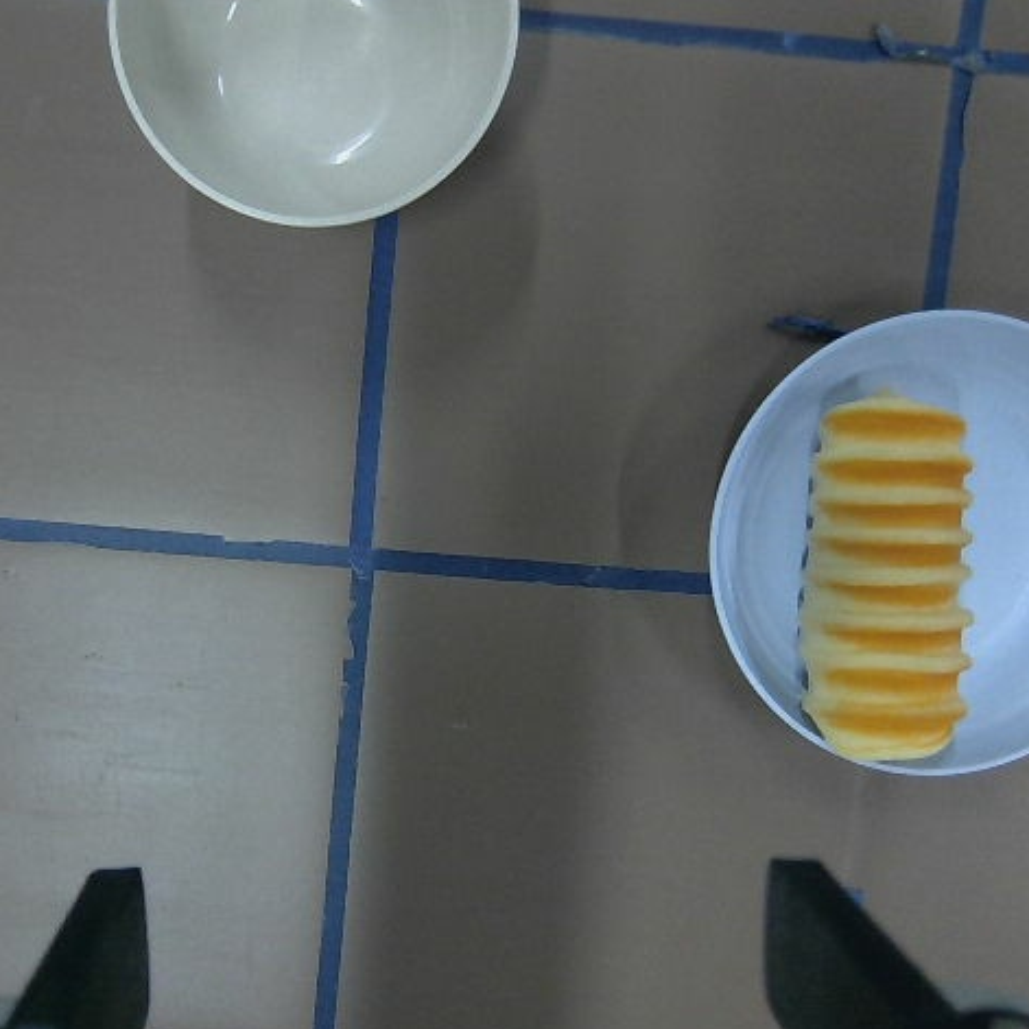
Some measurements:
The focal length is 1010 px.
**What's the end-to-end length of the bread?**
15 cm

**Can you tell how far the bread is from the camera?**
41 cm

